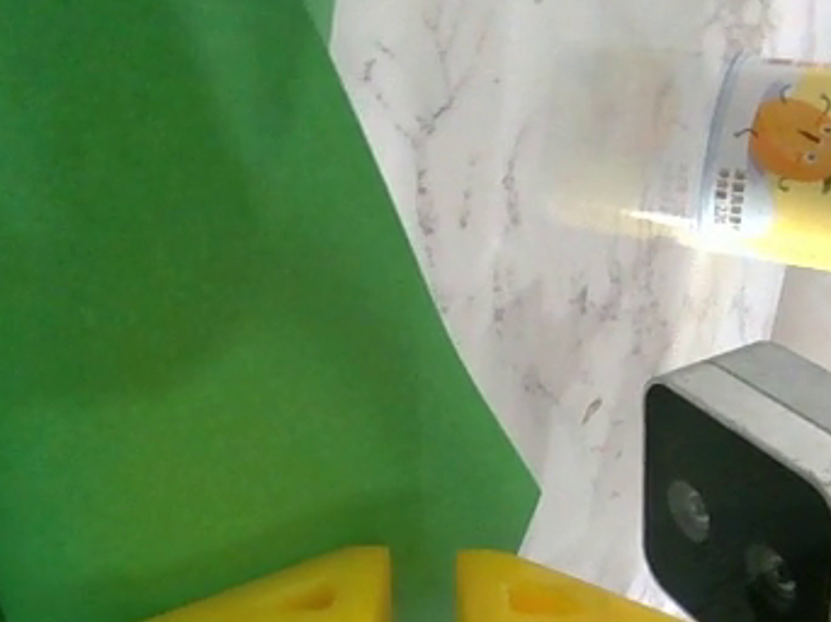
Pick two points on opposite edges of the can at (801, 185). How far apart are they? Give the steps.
Physical span ~ 6.9 cm
Edges: (786, 263), (826, 66)
Apparent span = sqrt((826 - 786)**2 + (263 - 66)**2) = 201 px
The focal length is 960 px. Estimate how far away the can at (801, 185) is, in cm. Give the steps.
Depth = focal length * physical span / apparent span = 960 * 6.9 / 201 = 33.0 cm
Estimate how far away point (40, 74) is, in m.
0.071
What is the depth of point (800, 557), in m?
0.134
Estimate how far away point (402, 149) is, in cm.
13.8
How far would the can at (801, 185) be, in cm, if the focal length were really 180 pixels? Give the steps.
Depth = focal length * physical span / apparent span = 180 * 6.9 / 201 = 6.2 cm
